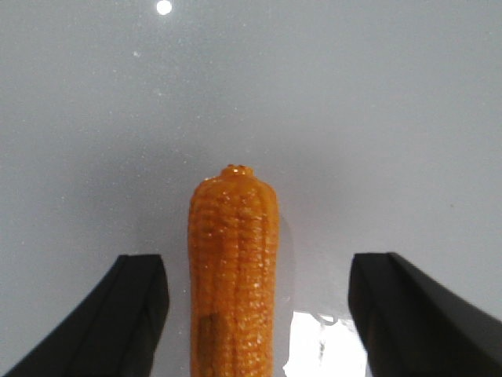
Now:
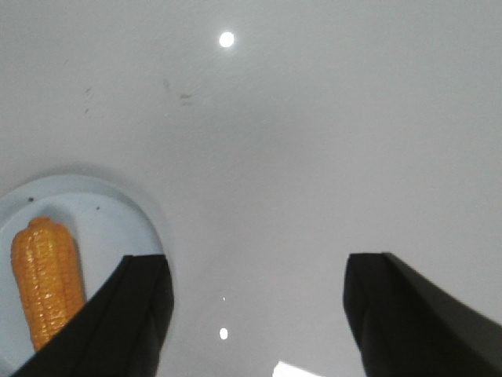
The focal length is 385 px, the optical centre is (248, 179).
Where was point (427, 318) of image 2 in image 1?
on the gripper
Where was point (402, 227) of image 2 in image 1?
[302, 58]
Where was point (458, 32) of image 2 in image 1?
out of view
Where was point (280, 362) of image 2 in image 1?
hidden
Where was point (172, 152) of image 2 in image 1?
out of view
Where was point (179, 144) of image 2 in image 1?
out of view
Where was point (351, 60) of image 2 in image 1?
out of view
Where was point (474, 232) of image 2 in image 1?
[410, 42]
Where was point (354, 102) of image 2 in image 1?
out of view
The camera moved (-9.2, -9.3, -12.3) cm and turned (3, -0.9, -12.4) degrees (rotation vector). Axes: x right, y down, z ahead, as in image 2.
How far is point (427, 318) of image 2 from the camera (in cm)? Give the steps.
Match in image 1: it moves with the camera, so can't triangulate
Depth by eye ≈ 8.1 cm
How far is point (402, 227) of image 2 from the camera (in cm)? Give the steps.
Match in image 1: (302, 58)
Lens distortion: small
With the camera's turn undone = (302, 58) rotated by (-3, 0.9, 12.4) degrees = (330, 94)
Shift in y = 94 − 227 = -133 px
Pixels from centre = 94 − 179 = -85 px
Depth = (focal length × move down − pixels from centre × move ahead) / shift = (385 × (-9.3) − (-85) × (-12.3)) / (-133) = (-3580.5 − 1045.5) / (-133) = -4626 / (-133) = 34.8 cm
